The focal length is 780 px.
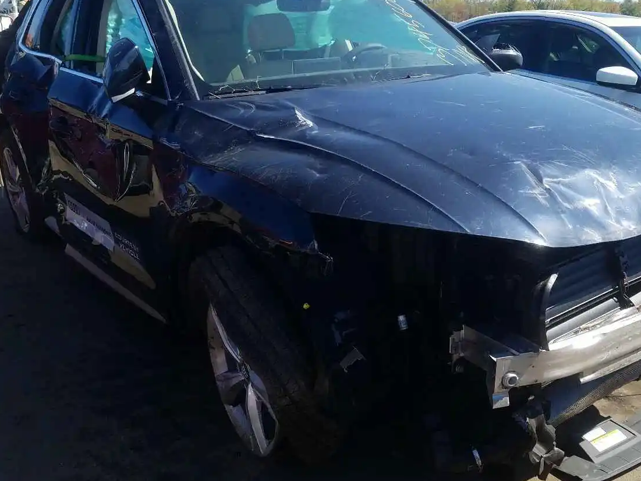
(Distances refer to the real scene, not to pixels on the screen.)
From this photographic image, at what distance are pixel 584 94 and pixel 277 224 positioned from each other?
171 cm

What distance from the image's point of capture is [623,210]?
2401 mm

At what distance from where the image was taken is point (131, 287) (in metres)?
3.77

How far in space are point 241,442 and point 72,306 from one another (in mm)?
1959

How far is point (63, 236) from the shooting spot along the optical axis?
4.63m

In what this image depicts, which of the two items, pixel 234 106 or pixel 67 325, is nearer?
pixel 234 106

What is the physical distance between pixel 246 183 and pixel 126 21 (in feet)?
5.17

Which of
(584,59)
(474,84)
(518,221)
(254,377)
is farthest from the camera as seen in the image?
(584,59)

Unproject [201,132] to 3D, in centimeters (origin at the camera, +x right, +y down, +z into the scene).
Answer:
(-45, -41, 298)

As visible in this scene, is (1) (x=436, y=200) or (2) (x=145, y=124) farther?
(2) (x=145, y=124)

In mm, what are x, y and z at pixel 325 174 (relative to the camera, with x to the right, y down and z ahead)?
(17, -209, 2466)

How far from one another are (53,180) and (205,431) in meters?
2.01

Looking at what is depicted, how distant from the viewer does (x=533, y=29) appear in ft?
21.9

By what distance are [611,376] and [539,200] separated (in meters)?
0.74

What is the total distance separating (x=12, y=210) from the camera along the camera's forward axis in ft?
20.0

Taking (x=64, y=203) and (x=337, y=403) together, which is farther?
(x=64, y=203)

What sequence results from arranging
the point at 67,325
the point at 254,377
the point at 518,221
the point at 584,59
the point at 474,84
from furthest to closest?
the point at 584,59 → the point at 67,325 → the point at 474,84 → the point at 254,377 → the point at 518,221

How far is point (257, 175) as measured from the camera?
2617 millimetres

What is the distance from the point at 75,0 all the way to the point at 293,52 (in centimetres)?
162

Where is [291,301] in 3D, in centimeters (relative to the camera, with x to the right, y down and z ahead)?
(-9, 20, 258)

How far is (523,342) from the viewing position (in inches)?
89.2

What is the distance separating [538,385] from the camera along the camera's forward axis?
2.35 m

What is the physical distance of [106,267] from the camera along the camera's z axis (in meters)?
4.02
